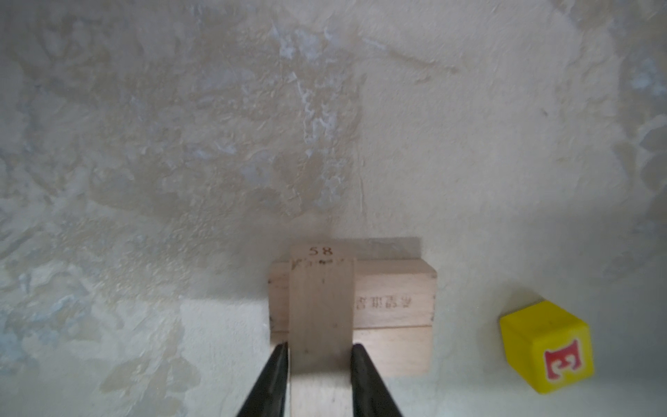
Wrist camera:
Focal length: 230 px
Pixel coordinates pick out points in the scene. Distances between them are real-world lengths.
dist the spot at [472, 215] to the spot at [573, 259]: 0.063 m
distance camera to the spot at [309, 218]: 0.111 m
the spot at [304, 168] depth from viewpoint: 0.108 m
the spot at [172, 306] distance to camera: 0.114 m
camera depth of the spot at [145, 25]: 0.095 m
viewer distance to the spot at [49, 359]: 0.114 m
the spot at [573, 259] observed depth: 0.124 m
